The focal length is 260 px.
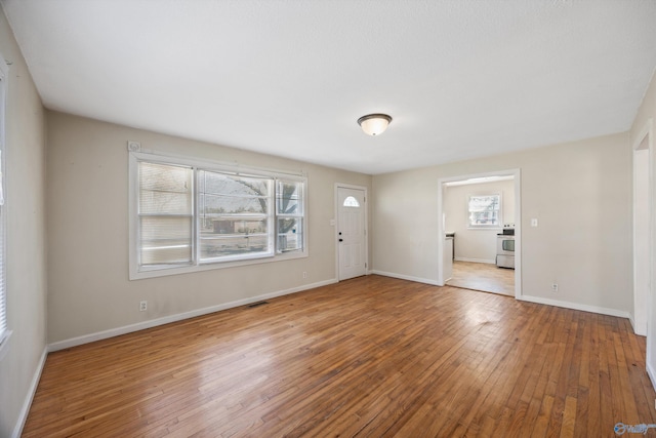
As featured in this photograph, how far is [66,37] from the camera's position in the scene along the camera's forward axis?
5.56 ft

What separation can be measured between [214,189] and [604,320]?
18.7ft

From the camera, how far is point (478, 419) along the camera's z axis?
1790 millimetres

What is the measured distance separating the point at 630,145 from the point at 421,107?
3.03 meters

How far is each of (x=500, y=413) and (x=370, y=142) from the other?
10.8 feet

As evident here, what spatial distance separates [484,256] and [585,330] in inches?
208

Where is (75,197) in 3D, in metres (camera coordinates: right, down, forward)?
(-2.80, -0.24, 2.91)

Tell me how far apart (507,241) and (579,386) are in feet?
19.3

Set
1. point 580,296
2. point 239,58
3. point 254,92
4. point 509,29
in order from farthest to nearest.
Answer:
point 580,296 → point 254,92 → point 239,58 → point 509,29

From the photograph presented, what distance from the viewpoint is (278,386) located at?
2168 mm

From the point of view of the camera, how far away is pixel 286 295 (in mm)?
4754

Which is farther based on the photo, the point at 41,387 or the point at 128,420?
the point at 41,387

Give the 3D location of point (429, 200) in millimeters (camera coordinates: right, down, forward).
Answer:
(2163, -391, 5574)

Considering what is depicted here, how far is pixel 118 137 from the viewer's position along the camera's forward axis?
10.4 feet

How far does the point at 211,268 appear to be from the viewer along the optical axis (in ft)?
12.8

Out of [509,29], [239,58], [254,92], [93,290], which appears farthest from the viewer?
[93,290]

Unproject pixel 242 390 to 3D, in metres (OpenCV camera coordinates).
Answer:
(-0.69, 1.38, 2.12)

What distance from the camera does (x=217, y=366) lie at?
2.47 meters

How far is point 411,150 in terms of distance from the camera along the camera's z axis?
4359 millimetres

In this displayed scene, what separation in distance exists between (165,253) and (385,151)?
3650mm

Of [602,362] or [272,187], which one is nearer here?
[602,362]

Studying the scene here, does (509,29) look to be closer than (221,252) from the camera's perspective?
Yes

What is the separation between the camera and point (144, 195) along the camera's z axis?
11.0 feet
